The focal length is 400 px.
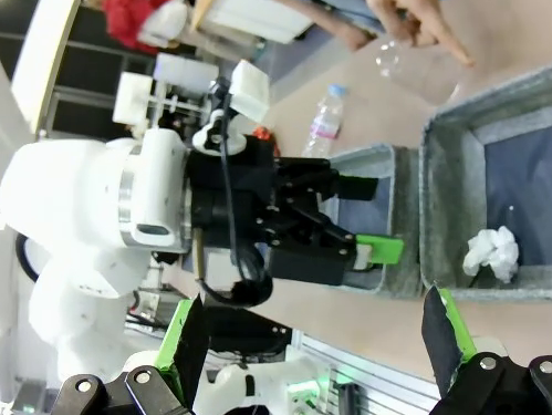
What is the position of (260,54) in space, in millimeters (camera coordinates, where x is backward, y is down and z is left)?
(-3956, -1553, 161)

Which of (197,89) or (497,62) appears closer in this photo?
(497,62)

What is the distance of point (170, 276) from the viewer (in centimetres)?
265.8

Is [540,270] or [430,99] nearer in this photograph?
[540,270]

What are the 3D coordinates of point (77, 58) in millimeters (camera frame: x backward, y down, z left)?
(-5695, -2368, 3185)

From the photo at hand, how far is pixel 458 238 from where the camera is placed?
1.594 feet

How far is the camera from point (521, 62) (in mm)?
438

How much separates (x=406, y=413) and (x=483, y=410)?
2.477 ft

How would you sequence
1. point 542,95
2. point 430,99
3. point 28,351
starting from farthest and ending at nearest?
point 28,351 → point 430,99 → point 542,95

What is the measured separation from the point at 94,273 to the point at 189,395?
0.24m

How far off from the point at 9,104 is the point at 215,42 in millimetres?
2480

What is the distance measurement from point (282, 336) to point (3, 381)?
4.16m

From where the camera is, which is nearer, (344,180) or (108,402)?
(108,402)

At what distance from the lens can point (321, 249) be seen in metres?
0.31

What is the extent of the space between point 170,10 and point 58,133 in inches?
142.36

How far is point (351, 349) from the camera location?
700 millimetres

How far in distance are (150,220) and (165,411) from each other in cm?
18.0

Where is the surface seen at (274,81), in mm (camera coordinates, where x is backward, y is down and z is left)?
(-3469, -1107, 12)

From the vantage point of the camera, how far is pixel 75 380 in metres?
0.11

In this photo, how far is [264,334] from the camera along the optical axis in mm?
2186

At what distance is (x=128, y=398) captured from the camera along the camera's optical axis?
4.23 inches

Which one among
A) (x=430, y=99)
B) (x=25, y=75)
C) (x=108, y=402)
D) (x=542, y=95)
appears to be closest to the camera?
(x=108, y=402)

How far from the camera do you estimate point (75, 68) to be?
226.80 inches
